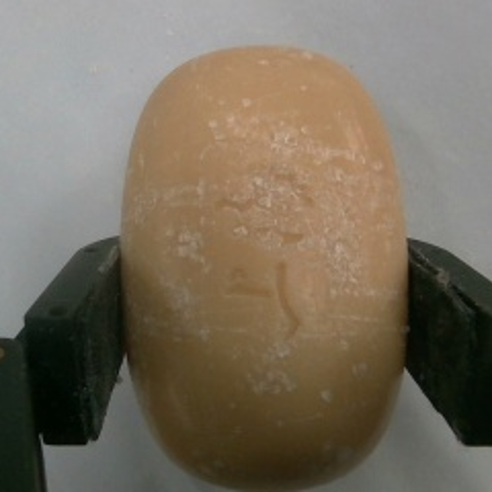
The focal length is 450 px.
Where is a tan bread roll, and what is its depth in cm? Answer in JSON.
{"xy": [263, 259], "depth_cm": 7.3}
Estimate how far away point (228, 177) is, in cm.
7.4
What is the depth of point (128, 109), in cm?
12.5
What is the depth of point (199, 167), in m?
0.076
